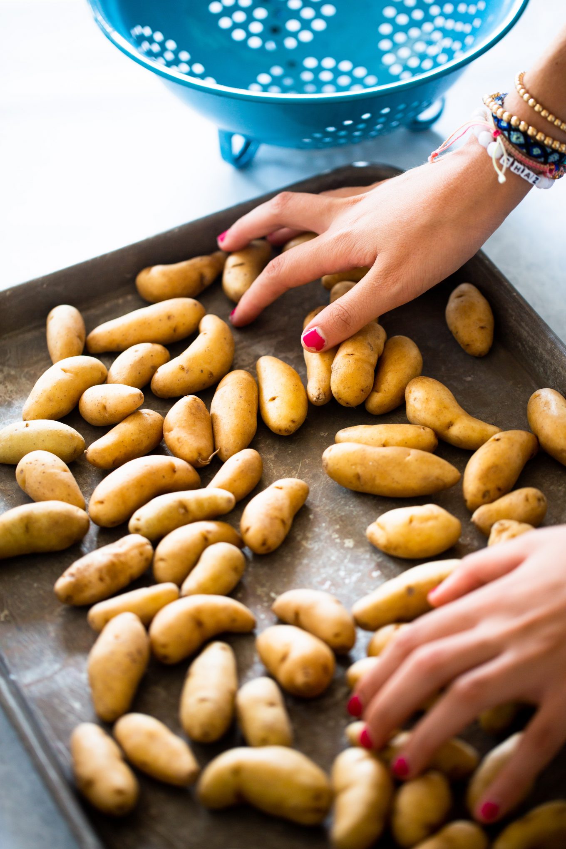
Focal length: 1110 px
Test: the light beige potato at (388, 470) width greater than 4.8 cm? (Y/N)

N

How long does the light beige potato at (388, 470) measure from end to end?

7 cm

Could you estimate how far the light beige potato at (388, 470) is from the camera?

58 cm

